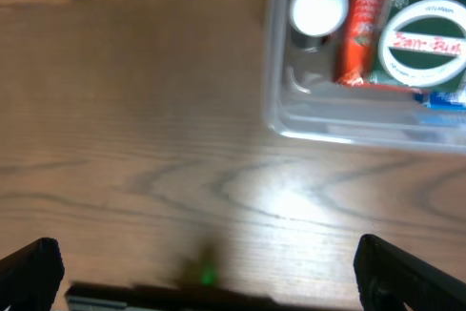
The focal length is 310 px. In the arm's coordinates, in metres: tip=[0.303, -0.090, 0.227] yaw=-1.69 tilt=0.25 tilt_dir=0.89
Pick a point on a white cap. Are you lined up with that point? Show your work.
White cap: at (319, 0)
Going straight down, the gripper lands at: (252, 104)
Gap right in the image ≈ 0.048 m
Gap up in the image ≈ 0.092 m
Image right, in the arm's axes = (cos(yaw), sin(yaw)) = (cos(-1.69), sin(-1.69)) = (-0.119, -0.993)
Image up, in the arm's axes = (-sin(yaw), cos(yaw)) = (0.993, -0.119)
Move = gap right × image right + gap up × image up = 0.048 × (-0.119, -0.993) + 0.092 × (0.993, -0.119) = (0.086, -0.059) m
Goal = tip + move = (0.303, -0.090) + (0.086, -0.059) = (0.389, -0.149) m
Distance to move = √(0.086² + (-0.059)²) = 0.104 m
Lined up (within 0.02 m)? 0.104 ≥ 0.02, so no
